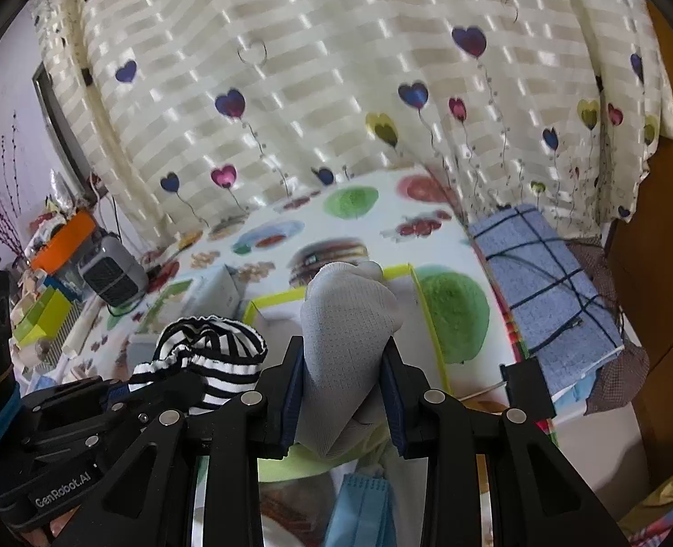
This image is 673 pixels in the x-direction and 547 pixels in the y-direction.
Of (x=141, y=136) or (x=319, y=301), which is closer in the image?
(x=319, y=301)

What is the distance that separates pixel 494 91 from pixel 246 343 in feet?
1.798

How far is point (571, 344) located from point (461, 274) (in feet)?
0.908

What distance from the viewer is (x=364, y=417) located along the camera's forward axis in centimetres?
10.8

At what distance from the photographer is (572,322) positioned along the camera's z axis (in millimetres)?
319

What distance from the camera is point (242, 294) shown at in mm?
322

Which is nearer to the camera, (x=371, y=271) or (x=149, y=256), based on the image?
(x=371, y=271)

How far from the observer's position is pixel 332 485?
13.8 centimetres

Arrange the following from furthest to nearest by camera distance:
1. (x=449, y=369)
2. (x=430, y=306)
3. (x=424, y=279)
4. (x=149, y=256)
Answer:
(x=149, y=256)
(x=424, y=279)
(x=430, y=306)
(x=449, y=369)

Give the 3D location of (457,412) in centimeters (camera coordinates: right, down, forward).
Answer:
(3.5, 4.1, 6.8)

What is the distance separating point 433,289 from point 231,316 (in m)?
0.209

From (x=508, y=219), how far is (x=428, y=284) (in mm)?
362

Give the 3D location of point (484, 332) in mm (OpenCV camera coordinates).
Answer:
(115, 46, 190)

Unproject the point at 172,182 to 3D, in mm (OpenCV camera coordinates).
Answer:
(-339, -187, 477)

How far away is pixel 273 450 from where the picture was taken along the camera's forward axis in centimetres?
6.4

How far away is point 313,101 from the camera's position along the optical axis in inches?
15.96

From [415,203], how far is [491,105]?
0.949 feet

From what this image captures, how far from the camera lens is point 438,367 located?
15.4cm

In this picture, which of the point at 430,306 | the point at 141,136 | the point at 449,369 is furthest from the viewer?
the point at 141,136

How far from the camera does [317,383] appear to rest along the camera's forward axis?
0.100 meters

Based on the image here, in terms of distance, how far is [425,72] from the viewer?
329mm

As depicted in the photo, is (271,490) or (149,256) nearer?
(271,490)

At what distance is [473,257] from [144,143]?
60.8cm
